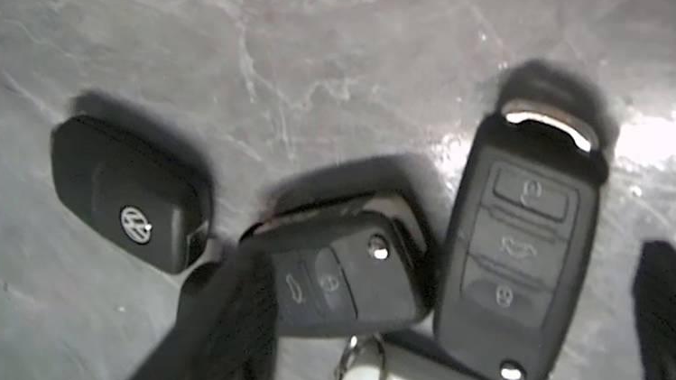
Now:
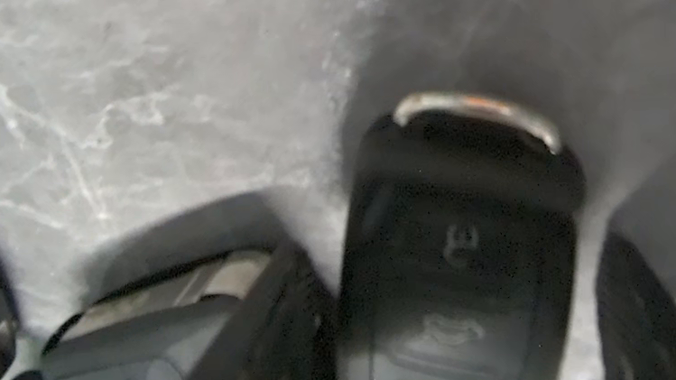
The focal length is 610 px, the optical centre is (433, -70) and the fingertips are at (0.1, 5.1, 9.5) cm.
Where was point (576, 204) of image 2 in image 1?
[601, 182]
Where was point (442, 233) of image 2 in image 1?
[520, 187]
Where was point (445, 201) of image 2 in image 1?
[523, 168]
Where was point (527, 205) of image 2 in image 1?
[572, 178]
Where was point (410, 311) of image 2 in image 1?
[493, 233]
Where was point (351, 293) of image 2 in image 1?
[456, 222]
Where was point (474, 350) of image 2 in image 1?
[529, 264]
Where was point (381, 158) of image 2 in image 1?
[487, 138]
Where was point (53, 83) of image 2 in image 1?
[285, 62]
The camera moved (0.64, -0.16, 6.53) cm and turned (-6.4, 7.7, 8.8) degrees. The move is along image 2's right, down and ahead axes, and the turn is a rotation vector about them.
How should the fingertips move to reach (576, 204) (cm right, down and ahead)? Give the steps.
Match in image 1: (601, 182)
Lens distortion: small, but non-square pixels can throw off triangulation
Depth ≈ 8.0 cm
Right of the camera ≈ 1.9 cm
Down from the camera ≈ 3.4 cm
From the fingertips = (right, down, depth) - fingertips = (1.9, 3.4, 8.0) - (0.1, 5.1, 9.5) = (1.8, -1.7, -1.5) cm
Between the fingers? no
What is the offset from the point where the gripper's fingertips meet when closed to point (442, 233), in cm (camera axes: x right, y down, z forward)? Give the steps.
Match in image 1: (520, 187)
Lens distortion: small
Corrected for the turn = (520, 187) rotated by (6.4, -7.7, -8.8) degrees = (467, 98)
Parallax in y = 98 - 233 = -135 px
Pixels from centre = 98 - (-70) = 168 px
Depth = (focal length · move down - pixels from centre · move ahead) / parallax = (610 · (-0.16) - 168 · 6.53) / (-135) = (-97.6 - 1097.04) / (-135) = -1194.64 / (-135) = 8.8 cm
Right of the camera ≈ 0.1 cm
Down from the camera ≈ 4.1 cm
From the fingertips = (right, down, depth) - fingertips = (0.1, 4.1, 8.8) - (0.1, 5.1, 9.5) = (0.0, -1.0, -0.7) cm
Between the fingers? maybe
